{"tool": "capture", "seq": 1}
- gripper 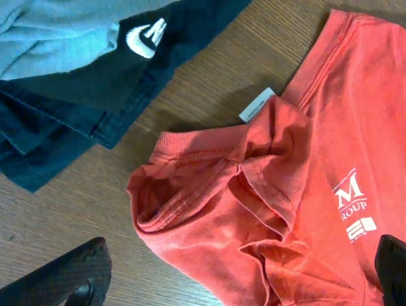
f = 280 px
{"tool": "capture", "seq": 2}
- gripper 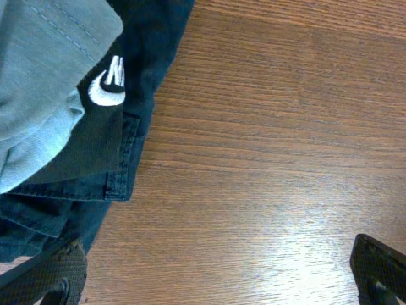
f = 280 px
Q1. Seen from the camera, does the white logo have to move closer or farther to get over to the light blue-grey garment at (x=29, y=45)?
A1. closer

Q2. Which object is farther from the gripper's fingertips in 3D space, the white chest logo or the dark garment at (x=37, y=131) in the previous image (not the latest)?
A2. the dark garment

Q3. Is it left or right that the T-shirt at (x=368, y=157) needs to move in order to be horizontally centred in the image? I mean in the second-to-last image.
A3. left

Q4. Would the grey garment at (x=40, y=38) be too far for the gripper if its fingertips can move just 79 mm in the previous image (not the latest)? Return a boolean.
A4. true

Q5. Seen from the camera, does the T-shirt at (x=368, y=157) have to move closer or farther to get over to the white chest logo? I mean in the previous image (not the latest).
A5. closer

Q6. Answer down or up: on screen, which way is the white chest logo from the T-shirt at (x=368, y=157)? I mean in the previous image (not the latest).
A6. up

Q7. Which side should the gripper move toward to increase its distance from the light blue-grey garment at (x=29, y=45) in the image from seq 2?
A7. right

